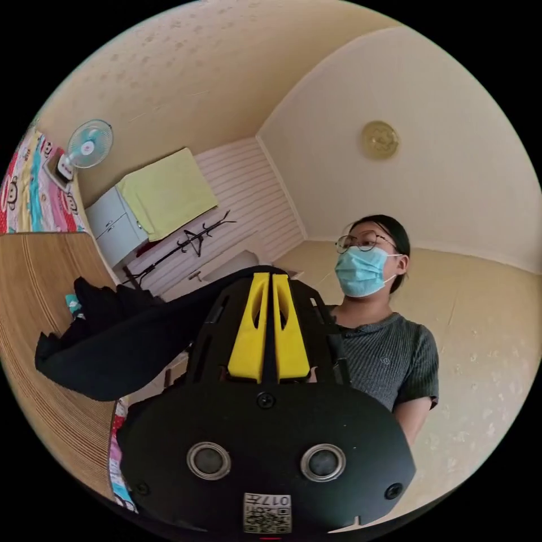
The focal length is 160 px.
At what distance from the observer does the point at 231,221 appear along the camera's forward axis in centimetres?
229.3

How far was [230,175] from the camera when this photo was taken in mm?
2136

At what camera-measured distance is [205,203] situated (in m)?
1.91

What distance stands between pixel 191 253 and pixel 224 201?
0.91 m

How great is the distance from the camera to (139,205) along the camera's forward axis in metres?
1.39

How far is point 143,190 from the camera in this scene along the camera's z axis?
1391 mm

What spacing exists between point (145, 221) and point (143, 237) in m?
0.20

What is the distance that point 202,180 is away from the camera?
5.959ft

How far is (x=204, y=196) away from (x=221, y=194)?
12.70 inches

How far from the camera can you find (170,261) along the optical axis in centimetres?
198.1

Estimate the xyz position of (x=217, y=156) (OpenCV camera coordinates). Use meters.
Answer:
(-0.870, -1.870, 1.977)

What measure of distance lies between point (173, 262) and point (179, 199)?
875mm

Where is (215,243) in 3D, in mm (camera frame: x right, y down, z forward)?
(-852, -490, 2245)

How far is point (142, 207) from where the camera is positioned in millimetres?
1421

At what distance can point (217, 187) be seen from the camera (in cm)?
208.2

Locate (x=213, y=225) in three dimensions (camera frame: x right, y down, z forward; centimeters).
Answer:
(-86.6, -74.1, 214.9)
